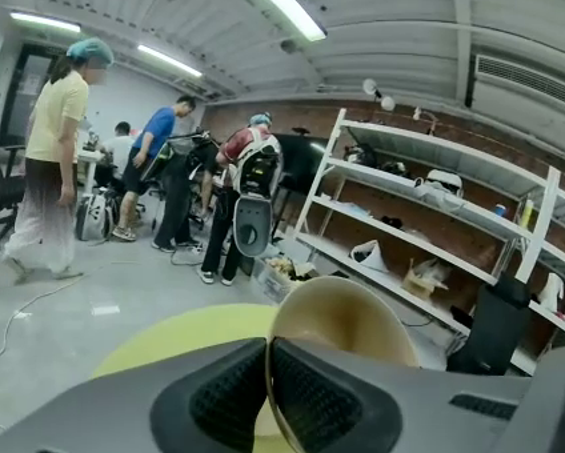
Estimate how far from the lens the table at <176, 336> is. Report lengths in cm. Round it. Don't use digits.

Twenty-nine centimetres

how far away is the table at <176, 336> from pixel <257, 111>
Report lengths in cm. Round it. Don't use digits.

Four hundred fifty-six centimetres

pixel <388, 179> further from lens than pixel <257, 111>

Nope

